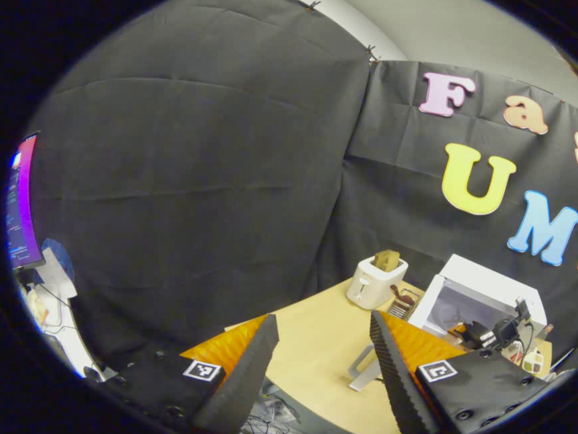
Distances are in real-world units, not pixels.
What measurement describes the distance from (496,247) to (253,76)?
4.370 feet

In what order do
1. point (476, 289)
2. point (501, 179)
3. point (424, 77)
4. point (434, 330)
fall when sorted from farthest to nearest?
point (424, 77) > point (501, 179) > point (434, 330) > point (476, 289)

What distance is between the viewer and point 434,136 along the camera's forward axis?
80.7cm

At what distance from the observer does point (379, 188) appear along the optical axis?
1.009 meters

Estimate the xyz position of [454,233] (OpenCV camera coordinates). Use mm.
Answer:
(757, 86, 766)

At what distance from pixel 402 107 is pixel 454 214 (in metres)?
0.713

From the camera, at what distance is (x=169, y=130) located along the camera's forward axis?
0.568 m

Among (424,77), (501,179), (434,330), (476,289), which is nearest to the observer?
(476,289)

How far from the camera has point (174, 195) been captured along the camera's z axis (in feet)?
2.199

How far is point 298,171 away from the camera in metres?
0.943

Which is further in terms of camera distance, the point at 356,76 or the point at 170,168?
the point at 356,76

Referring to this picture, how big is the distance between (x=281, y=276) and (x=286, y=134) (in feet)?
2.645

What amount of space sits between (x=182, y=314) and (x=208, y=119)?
3.048 ft

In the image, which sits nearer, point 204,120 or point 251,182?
point 204,120

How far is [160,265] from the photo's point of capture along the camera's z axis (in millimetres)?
710

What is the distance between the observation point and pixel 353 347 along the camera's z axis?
501mm

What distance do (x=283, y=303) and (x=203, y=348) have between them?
122.0 cm

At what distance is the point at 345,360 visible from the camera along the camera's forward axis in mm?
450

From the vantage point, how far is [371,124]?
102.6 cm

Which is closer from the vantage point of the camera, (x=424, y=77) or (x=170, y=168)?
(x=170, y=168)

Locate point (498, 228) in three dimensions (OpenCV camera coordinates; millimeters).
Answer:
(928, 53, 611)

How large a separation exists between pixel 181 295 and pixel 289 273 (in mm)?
595

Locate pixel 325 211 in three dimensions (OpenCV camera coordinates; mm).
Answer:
(193, -33, 1138)
